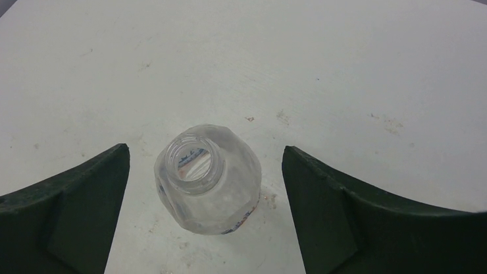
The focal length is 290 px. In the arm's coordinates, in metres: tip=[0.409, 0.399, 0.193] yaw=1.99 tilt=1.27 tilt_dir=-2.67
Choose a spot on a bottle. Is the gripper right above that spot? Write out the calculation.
Bottle: pixel (228, 198)
Going straight down, the gripper lands at: (233, 194)
Offset right in the image ~ 0.010 m
Offset up in the image ~ -0.022 m
Image right, in the arm's axes = (cos(yaw), sin(yaw)) = (cos(1.99), sin(1.99)) = (-0.407, 0.913)
Image up, in the arm's axes = (-sin(yaw), cos(yaw)) = (-0.913, -0.407)
Move = offset right * image right + offset up * image up = 0.010 * (-0.407, 0.913) + (-0.022) * (-0.913, -0.407) = (0.016, 0.018) m
Goal = tip + move = (0.409, 0.399) + (0.016, 0.018) = (0.425, 0.417) m
Length of the move = sqrt(0.016**2 + 0.018**2) = 0.024 m
Lined up (within 0.02 m)? 0.024 >= 0.02, so no
